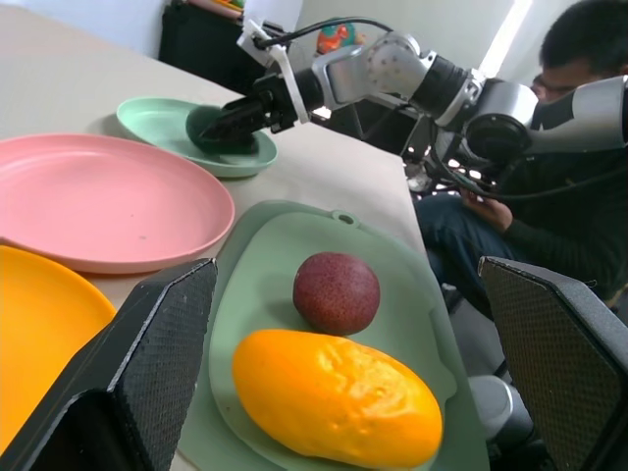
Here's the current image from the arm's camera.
Q: Estimate the distance that separates the spot at pixel (604,315) and the person located at (579,69). Use cm.
A: 104.9cm
Q: Which is nearer in depth, the spot at pixel (79,302) or the person located at (579,69)?
A: the spot at pixel (79,302)
Q: quick q: the spot at pixel (359,404) farther from cam than the spot at pixel (604,315)? Answer yes or no.
A: yes
Q: The spot at pixel (344,232): less than 20cm from camera? Answer yes or no.
A: no
